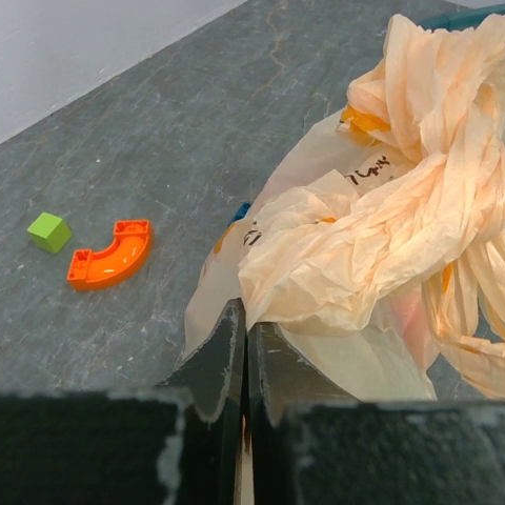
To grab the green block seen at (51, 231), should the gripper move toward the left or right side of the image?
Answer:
Left
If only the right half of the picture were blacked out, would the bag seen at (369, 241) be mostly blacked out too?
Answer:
Yes
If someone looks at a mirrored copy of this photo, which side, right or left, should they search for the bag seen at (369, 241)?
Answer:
Left
